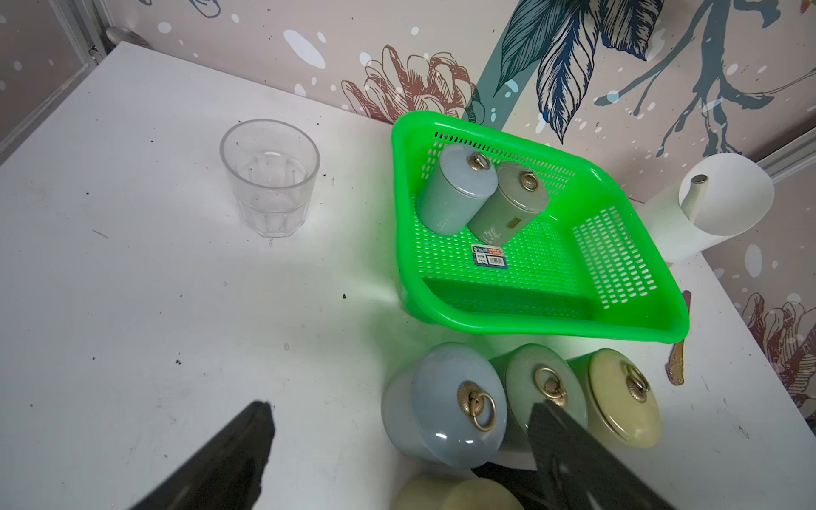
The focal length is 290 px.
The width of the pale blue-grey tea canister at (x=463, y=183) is 68mm.
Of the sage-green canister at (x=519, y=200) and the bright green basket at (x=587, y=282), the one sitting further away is the bright green basket.
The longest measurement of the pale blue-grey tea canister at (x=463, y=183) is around 105mm.
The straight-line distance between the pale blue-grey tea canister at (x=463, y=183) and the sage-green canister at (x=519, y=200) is 73mm.
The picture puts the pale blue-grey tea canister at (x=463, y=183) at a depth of 316mm.
